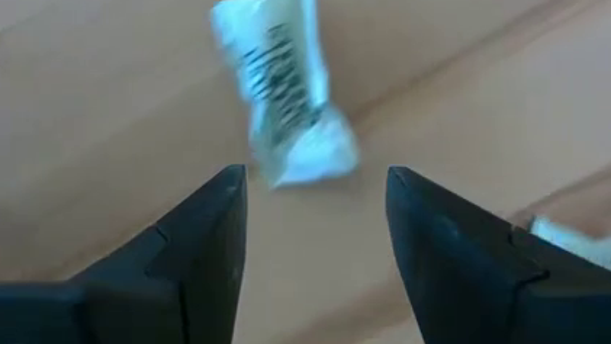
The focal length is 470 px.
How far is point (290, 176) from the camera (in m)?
0.143
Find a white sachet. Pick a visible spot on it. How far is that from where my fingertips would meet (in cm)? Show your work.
Where the fingertips would meet: pixel (319, 187), depth ≈ 11.0 cm
White sachet: pixel (302, 138), depth ≈ 13.8 cm
Ahead = object depth - fingertip depth = 13.8 - 11.0 = 2.8 cm
Right of the fingertips ≈ -0.2 cm
Down from the fingertips ≈ -0.9 cm
Total distance = √(ahead² + right² + down²) = √(2.8² + (-0.2)² + (-0.9)²) = 2.9 cm
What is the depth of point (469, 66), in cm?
14.5
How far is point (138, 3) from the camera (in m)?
0.143
